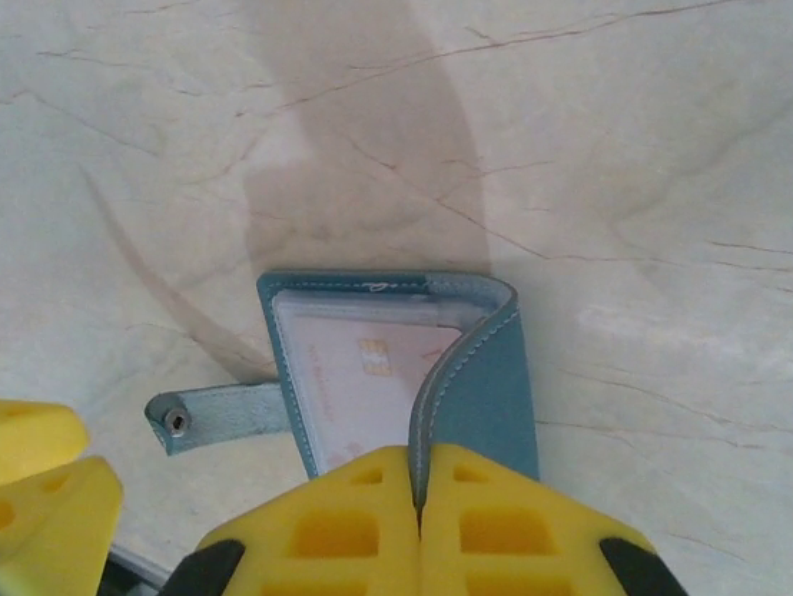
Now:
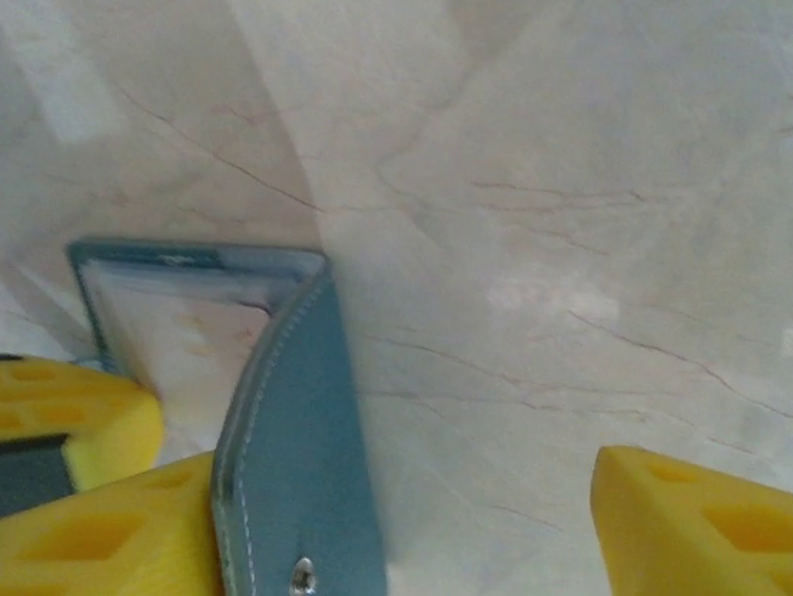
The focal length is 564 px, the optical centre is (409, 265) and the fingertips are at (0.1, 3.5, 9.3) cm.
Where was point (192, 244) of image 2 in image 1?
[399, 271]
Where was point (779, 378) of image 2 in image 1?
out of view
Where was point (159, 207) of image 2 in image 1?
[365, 244]
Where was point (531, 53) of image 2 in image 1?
out of view
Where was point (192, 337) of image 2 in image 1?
[375, 359]
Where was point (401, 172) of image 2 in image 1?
[638, 228]
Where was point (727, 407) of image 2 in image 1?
out of view
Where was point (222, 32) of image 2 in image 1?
[468, 94]
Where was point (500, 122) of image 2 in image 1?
[750, 190]
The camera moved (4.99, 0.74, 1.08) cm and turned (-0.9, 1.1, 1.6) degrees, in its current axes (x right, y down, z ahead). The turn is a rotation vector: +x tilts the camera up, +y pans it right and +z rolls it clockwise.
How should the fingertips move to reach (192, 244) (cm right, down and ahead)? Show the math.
In image 1: (399, 271)
Lens distortion: small
Without the rotation = (399, 271) rotated by (0.9, -1.1, -1.6) degrees = (388, 263)
Disparity in x = 388 − 192 = 196 px
Pixels from centre = 388 − 409 = -21 px
Depth = (focal length × move right − pixels from centre × move ahead) / disparity = (564 × 4.99 − (-21) × 1.08) / 196 = (2814.36 − (-22.68)) / 196 = 2837.04 / 196 = 14.5 cm
Right of the camera = (x − centre x) × depth / focal length = (192 − 409) × 14.5 / 564 = -5.6 cm
Down from the camera = (y − centre y) × depth / focal length = (244 − 265) × 14.5 / 564 = -0.5 cm
From the fingertips = (right, down, depth) − fingertips = (-5.6, -0.5, 14.5) − (0.1, 3.5, 9.3) = (-5.7, -4.0, 5.2) cm
Is that point where the fingertips would close? no
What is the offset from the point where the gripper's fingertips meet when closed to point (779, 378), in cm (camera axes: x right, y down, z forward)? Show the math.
In image 1: out of view, so can't triangulate
Estimated depth ≈ 10.2 cm
Right of the camera = (x − centre x) × depth / focal length = (779 − 409) × 10.2 / 564 = 6.7 cm
Down from the camera = (y − centre y) × depth / focal length = (378 − 265) × 10.2 / 564 = 2.0 cm
From the fingertips = (right, down, depth) − fingertips = (6.7, 2.0, 10.2) − (0.1, 3.5, 9.3) = (6.6, -1.5, 0.9) cm
Is that point where the fingertips would close? no
